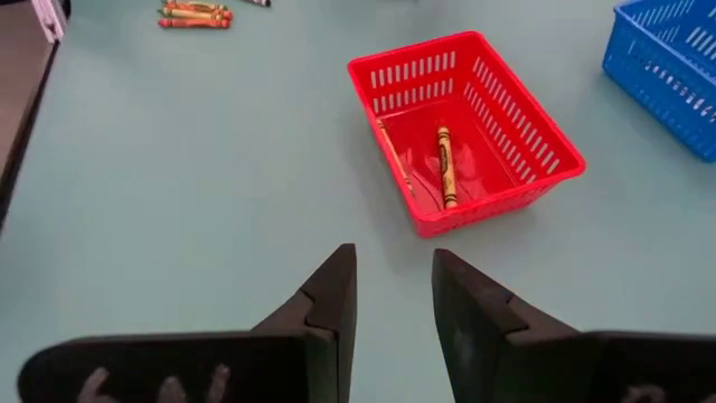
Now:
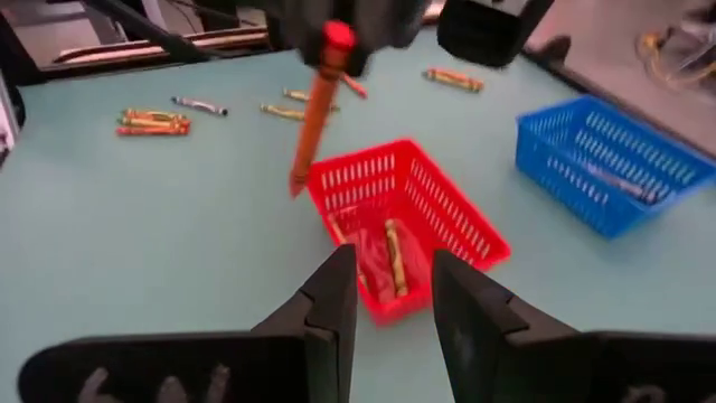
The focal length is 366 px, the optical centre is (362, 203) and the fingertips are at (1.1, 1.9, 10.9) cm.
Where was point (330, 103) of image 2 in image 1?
out of view
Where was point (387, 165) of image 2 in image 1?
[446, 64]
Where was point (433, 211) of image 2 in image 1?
[495, 118]
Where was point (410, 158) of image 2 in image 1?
[473, 56]
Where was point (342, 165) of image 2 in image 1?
[395, 62]
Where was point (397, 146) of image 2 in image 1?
[460, 41]
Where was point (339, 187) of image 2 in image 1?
[390, 88]
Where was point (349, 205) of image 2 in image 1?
[400, 109]
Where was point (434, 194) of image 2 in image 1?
[498, 99]
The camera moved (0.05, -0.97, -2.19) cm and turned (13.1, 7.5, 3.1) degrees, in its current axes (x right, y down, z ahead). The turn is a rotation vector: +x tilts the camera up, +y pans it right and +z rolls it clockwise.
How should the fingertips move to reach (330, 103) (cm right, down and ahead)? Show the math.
Match in image 1: out of view, so can't triangulate
Depth by eye ≈ 12.3 cm
Right of the camera = (x − centre x) × depth / focal length = (330 − 362) × 12.3 / 366 = -1.1 cm
Down from the camera = (y − centre y) × depth / focal length = (103 − 203) × 12.3 / 366 = -3.4 cm
From the fingertips = (right, down, depth) − fingertips = (-1.1, -3.4, 12.3) − (1.1, 1.9, 10.9) = (-2.2, -5.3, 1.4) cm
If I closed now, would that point be between the fingertips? no
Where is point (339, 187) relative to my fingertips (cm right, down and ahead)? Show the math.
Match in image 1: (390, 88)
Lens distortion: small
Corrected for the turn = (390, 88) rotated by (-13.1, -7.5, -3.1) degrees = (338, 175)
Shift in y = 175 − 187 = -12 px
Pixels from centre = 175 − 203 = -28 px
Depth = (focal length × move down − pixels from centre × move ahead) / shift = (366 × (-0.97) − (-28) × (-2.19)) / (-12) = (-355.02 − 61.32) / (-12) = -416.34 / (-12) = 34.7 cm
Right of the camera = (x − centre x) × depth / focal length = (339 − 362) × 34.7 / 366 = -2.2 cm
Down from the camera = (y − centre y) × depth / focal length = (187 − 203) × 34.7 / 366 = -1.5 cm
From the fingertips = (right, down, depth) − fingertips = (-2.2, -1.5, 34.7) − (1.1, 1.9, 10.9) = (-3.3, -3.4, 23.8) cm
If I closed now, would that point be between the fingertips? no
